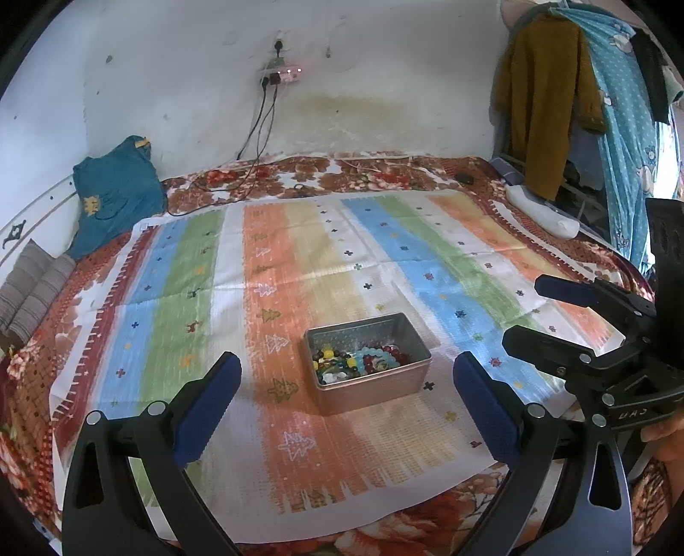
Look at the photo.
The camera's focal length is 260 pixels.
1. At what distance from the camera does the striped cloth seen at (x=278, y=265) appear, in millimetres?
541 millimetres.
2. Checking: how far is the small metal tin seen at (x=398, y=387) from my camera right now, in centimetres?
30.4 centimetres.
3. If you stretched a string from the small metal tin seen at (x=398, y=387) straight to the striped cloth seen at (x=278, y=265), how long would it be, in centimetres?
35.6 centimetres.
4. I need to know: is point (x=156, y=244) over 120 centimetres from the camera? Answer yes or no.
No.
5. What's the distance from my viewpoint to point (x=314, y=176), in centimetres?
96.4 centimetres.
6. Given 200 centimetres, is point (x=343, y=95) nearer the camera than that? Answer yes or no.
Yes.
